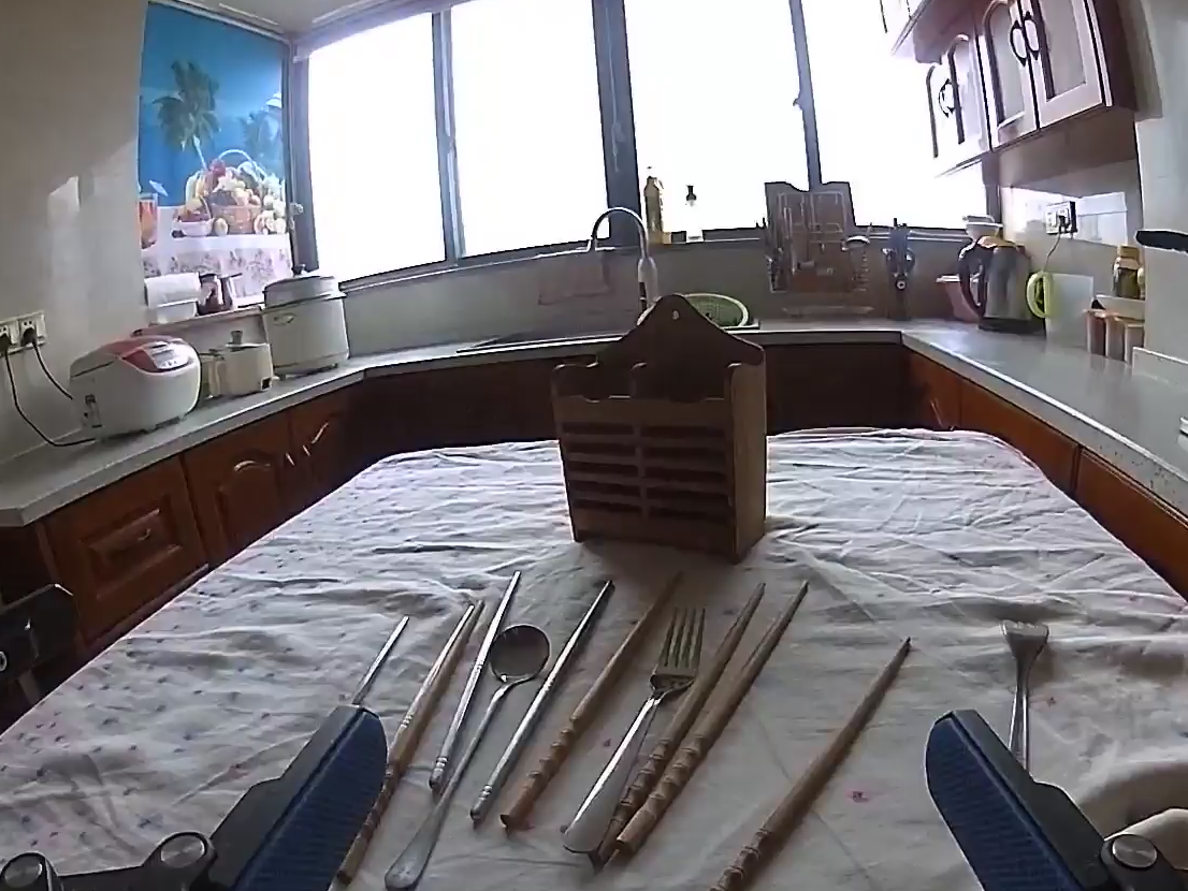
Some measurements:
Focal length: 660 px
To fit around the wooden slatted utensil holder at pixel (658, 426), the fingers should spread 6 inches.
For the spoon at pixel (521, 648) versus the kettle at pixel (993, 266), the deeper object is the kettle.
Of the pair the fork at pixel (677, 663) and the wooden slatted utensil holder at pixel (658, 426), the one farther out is the wooden slatted utensil holder.
